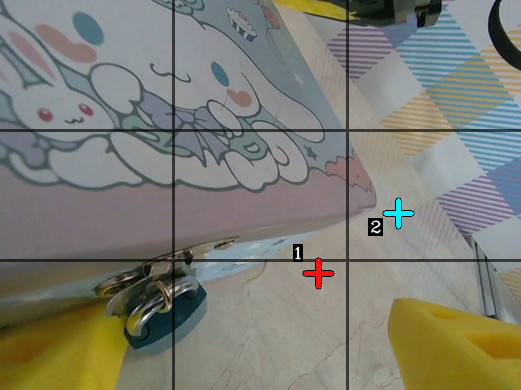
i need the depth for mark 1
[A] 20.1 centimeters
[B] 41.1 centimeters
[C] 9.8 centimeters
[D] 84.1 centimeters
[A] 20.1 centimeters
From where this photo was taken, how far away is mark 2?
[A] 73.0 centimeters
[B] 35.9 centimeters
[B] 35.9 centimeters
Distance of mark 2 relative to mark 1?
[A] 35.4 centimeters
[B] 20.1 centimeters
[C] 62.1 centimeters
[B] 20.1 centimeters
